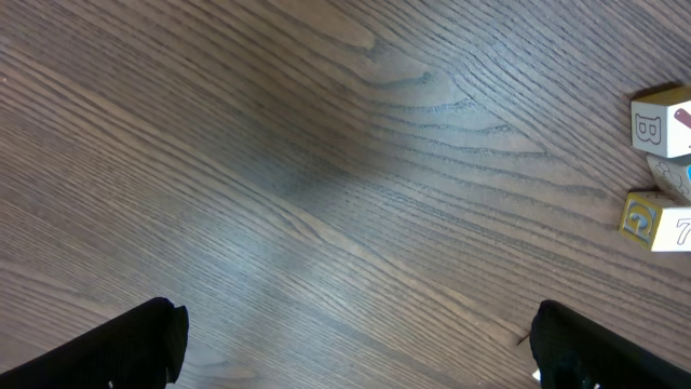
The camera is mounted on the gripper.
the cube at pixel (661, 111) lateral offset from jaws = right: 17.5 centimetres
the cube at pixel (661, 111) approach-axis distance ahead of gripper = 12.3 centimetres
the cube at pixel (661, 111) up/down offset (gripper frame) = up: 2.9 centimetres
